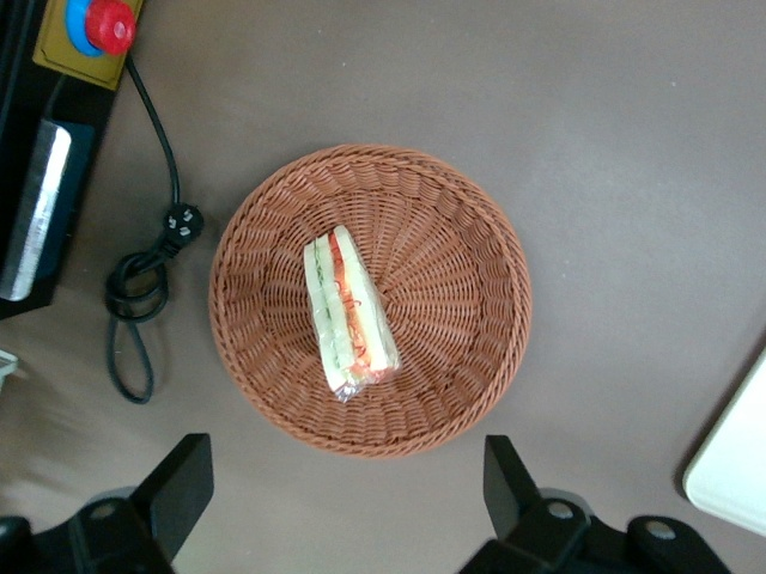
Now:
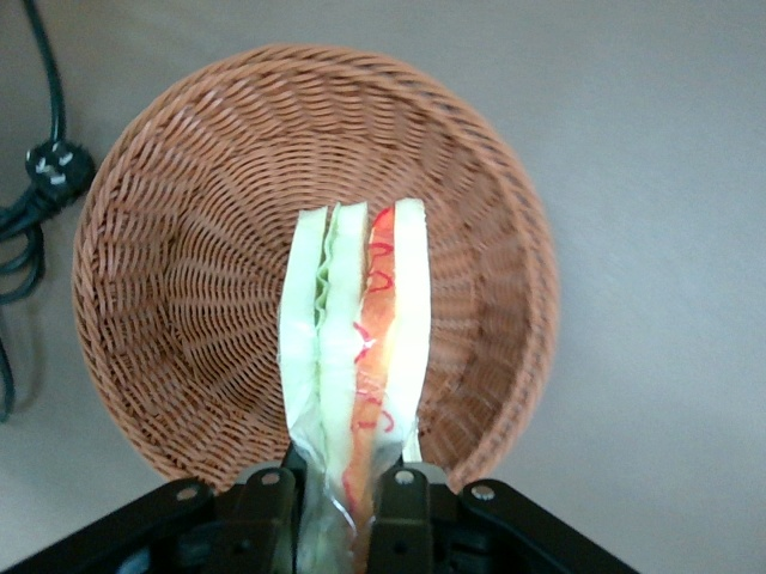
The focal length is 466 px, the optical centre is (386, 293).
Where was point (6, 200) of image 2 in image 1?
[138, 246]
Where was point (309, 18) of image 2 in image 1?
[353, 110]
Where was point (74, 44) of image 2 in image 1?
[184, 134]
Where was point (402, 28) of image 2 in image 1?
[418, 115]
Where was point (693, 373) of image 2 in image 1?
[619, 333]
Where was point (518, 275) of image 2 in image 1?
[506, 282]
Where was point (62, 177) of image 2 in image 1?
[187, 230]
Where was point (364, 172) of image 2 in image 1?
[400, 216]
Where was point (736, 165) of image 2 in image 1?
[639, 198]
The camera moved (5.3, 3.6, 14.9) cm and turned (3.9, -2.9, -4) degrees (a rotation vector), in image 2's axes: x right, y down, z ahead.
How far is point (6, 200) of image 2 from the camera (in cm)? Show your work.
Same point in image 1: (138, 246)
Lens distortion: small
Without the rotation = (138, 246) rotated by (-3.9, 2.9, 4) degrees = (171, 263)
Disparity in x = 171 - 6 = 165 px
Pixels from centre = 171 - 386 = -215 px
Depth = (focal length * move right - pixels from centre * move ahead) / disparity = (466 * 5.3 - (-215) * 14.9) / 165 = (2469.8 - (-3203.5)) / 165 = 5673.3 / 165 = 34.4 cm
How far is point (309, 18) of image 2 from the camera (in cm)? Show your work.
Same point in image 1: (353, 110)
Lens distortion: small
Without the rotation = (353, 110) rotated by (-3.9, 2.9, 4) degrees = (389, 145)
Disparity in y = 145 - 18 = 127 px
Pixels from centre = 145 - 293 = -148 px
Depth = (focal length * move down - pixels from centre * move ahead) / disparity = (466 * 3.6 - (-148) * 14.9) / 127 = (1677.6 - (-2205.2)) / 127 = 3882.8 / 127 = 30.6 cm
